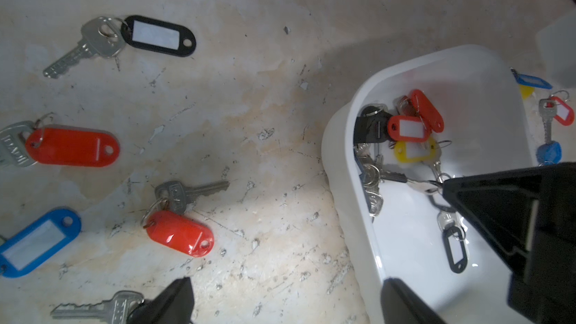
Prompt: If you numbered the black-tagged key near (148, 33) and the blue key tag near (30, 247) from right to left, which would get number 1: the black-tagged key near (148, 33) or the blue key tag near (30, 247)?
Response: the black-tagged key

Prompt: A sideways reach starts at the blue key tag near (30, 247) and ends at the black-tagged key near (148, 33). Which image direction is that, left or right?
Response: right

